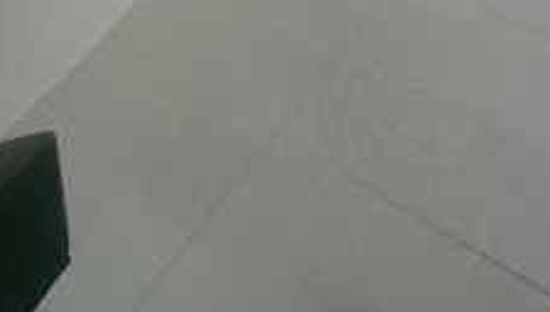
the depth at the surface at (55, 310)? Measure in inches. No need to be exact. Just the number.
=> 7
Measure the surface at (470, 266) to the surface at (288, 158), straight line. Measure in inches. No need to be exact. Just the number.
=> 3
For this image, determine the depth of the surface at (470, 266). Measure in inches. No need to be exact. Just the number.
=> 7
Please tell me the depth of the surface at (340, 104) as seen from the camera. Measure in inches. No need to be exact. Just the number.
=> 8
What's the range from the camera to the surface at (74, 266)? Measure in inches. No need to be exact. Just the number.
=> 7
